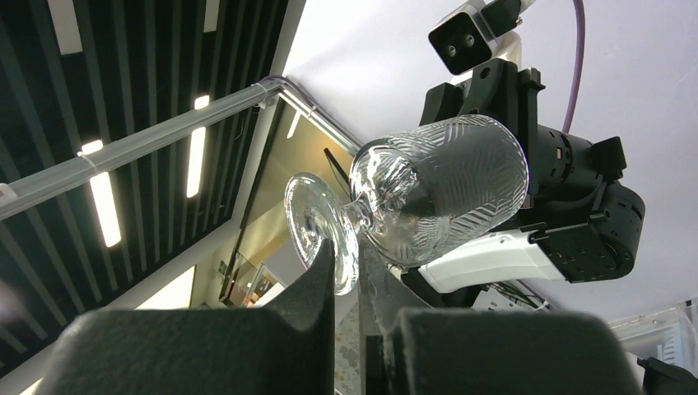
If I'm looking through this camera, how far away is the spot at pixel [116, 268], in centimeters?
Around 322.7 centimeters.
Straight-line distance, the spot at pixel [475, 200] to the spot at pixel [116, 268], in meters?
Roughly 3.824 meters.
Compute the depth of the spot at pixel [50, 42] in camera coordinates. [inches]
Close to 58.6 inches.
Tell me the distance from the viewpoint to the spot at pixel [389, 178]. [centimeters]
The depth is 16.2 centimeters.
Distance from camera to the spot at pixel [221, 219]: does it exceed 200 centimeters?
Yes.
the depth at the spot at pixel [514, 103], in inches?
Roughly 8.9 inches from the viewpoint.
